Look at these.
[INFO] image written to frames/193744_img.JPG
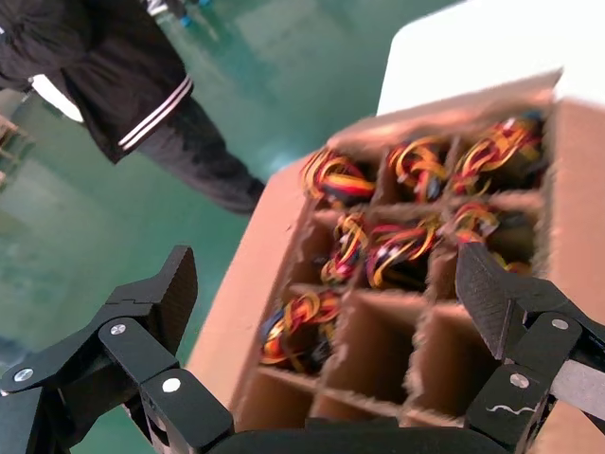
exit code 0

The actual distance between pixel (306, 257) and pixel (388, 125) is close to 18.3cm.
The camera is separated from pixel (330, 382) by 36.7cm.
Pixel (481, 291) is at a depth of 13.5cm.
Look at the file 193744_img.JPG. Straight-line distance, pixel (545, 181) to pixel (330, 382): 25.4cm.
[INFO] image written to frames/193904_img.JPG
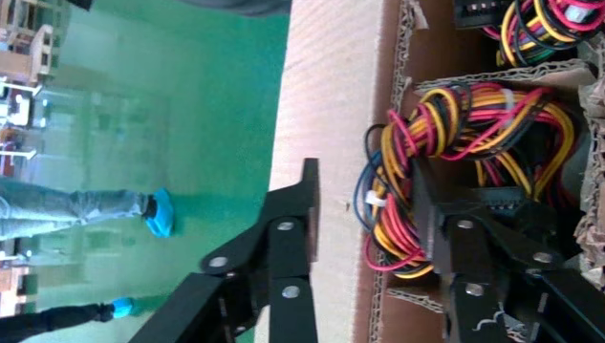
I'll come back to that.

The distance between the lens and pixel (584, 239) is 12.9cm.
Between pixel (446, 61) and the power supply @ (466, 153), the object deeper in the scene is pixel (446, 61).
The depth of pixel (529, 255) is 10.5cm.
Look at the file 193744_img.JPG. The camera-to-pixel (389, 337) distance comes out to 45.4cm.
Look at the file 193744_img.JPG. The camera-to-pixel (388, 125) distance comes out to 49.0cm.
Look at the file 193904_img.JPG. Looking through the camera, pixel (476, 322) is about 8.6cm away.
